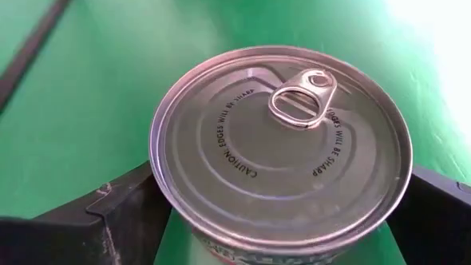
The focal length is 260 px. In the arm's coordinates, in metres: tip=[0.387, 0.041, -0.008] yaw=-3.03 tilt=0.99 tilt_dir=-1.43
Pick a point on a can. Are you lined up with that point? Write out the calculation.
Can: pixel (281, 144)
Going straight down, the gripper lands at: (280, 166)
Gap right in the picture ≈ -0.001 m
Gap up in the picture ≈ -0.007 m (measured in the arm's xy plane; from this camera angle, the point appears above the landing spot)
Picture right, in the arm's axes = (cos(yaw), sin(yaw)) = (cos(-3.03), sin(-3.03)) = (-0.994, -0.111)
Picture up, in the arm's axes = (-sin(yaw), cos(yaw)) = (0.111, -0.994)
Move = gap right × picture right + gap up × picture up = -0.001 × (-0.994, -0.111) + (-0.007) × (0.111, -0.994) = (0.000, 0.007) m
Target = tip + move = (0.387, 0.041) + (0.000, 0.007) = (0.387, 0.048) m
Length of the move = √(0.000² + 0.007²) = 0.007 m
Lined up (within 0.02 m)? 0.007 < 0.02, so yes
